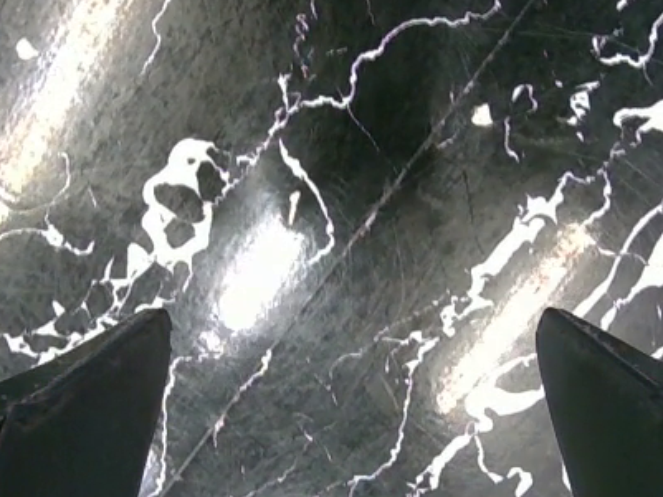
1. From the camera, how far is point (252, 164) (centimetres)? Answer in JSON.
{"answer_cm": 20.2}
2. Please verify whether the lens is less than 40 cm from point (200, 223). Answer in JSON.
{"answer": true}
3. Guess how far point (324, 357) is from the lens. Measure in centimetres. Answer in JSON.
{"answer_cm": 22.5}
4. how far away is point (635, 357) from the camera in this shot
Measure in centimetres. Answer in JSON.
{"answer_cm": 10.9}
